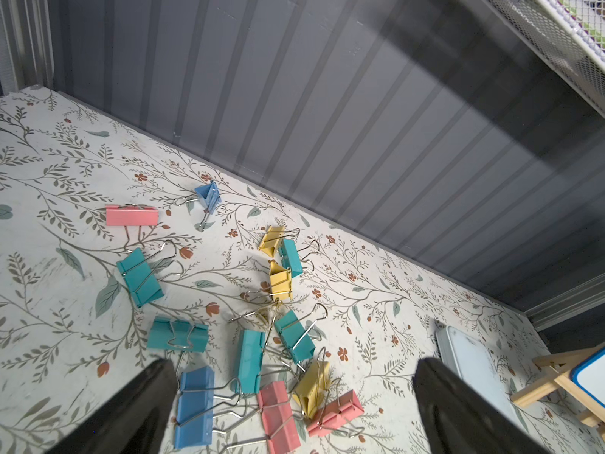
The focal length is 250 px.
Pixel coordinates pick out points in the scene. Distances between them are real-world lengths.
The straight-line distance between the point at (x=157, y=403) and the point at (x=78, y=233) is 25.5 cm.
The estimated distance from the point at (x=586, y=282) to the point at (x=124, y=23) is 107.5 cm.
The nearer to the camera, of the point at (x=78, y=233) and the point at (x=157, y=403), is the point at (x=157, y=403).
